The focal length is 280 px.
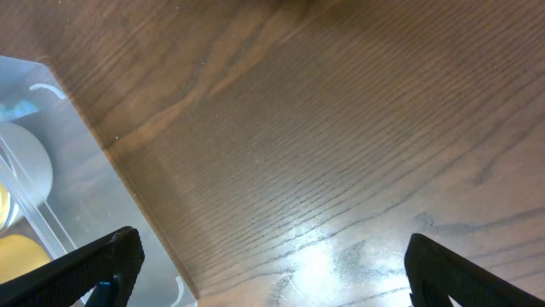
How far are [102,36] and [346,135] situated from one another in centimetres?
23.8

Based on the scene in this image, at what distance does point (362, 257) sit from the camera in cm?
24.8

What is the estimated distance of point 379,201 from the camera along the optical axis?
0.235 metres

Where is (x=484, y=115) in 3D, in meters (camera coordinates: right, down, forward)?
(0.162, -0.028, 0.206)

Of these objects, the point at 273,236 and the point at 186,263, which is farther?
the point at 186,263

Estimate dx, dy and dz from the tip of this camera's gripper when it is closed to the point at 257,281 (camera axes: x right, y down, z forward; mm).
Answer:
(-12, 94, 180)

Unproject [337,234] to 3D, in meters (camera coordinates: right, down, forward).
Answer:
(0.061, 0.074, 0.248)

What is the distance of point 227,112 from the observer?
0.802ft

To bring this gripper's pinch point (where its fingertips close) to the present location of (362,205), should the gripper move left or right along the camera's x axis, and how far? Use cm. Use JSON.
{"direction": "right", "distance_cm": 8.0}

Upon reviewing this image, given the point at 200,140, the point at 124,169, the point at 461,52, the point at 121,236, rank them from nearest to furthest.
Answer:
the point at 121,236 → the point at 461,52 → the point at 200,140 → the point at 124,169

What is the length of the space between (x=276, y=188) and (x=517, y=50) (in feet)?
0.678

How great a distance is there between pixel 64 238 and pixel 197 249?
0.163 meters

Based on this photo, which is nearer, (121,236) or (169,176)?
(121,236)

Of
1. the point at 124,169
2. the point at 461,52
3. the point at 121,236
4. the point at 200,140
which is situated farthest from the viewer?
the point at 124,169

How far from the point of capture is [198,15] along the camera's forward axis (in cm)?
23.2

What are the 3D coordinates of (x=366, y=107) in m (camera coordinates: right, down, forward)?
(0.078, -0.036, 0.222)

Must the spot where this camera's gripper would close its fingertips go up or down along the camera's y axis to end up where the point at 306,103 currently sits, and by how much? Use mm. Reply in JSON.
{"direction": "up", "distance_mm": 75}

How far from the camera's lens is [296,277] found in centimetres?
26.5

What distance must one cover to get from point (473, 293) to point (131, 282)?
99 millimetres

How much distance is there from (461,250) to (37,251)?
439 mm

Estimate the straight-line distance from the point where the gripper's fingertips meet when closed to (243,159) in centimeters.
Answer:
16.1

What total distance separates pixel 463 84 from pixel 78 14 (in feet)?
1.098

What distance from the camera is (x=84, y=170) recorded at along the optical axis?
287 mm

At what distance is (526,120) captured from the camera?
0.661ft

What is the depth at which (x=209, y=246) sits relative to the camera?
0.277 m

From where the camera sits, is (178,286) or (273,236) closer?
(273,236)

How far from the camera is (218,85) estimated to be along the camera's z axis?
0.241 metres
